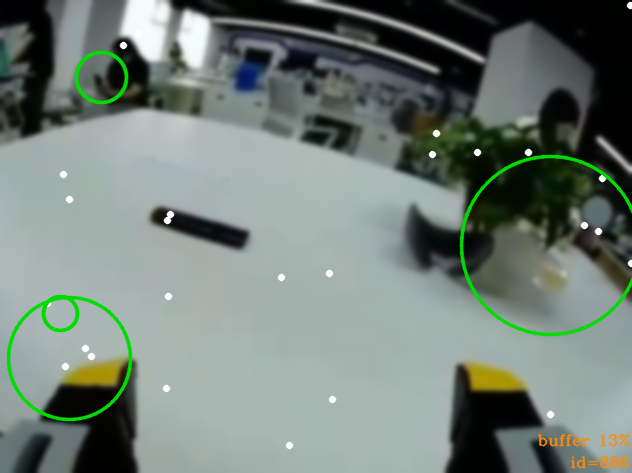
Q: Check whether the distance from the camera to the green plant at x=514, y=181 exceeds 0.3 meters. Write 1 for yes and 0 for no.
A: 1
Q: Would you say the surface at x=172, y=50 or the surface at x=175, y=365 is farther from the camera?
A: surface at x=172, y=50
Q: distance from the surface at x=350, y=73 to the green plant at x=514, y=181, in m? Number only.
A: 4.94
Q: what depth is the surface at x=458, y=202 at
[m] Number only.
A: 0.97
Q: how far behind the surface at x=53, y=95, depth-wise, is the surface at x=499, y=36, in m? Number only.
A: 0.55
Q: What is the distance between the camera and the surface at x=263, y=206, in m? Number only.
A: 0.54
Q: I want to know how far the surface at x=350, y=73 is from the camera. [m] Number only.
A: 4.56
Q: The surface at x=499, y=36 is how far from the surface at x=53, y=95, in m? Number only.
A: 4.54
